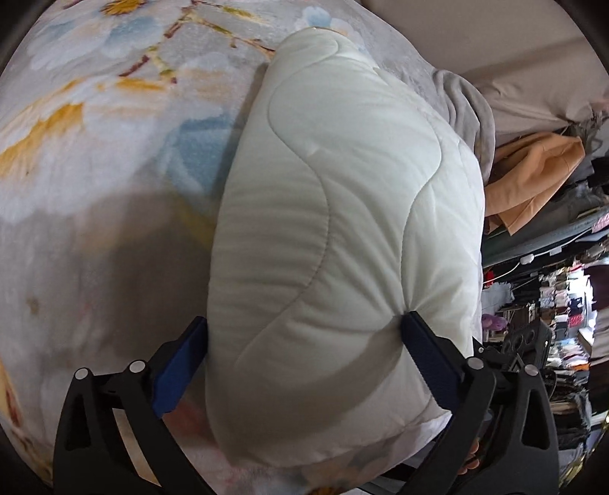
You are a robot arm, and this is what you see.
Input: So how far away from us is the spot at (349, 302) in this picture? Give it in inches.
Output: 3.6in
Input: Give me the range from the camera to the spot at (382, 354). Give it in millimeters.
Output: 93mm
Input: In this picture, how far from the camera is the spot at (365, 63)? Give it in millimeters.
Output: 137mm
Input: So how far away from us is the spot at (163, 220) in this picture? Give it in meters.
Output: 0.128m
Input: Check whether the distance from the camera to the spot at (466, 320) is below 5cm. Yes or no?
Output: no
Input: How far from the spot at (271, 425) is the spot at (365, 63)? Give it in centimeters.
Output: 23.6cm
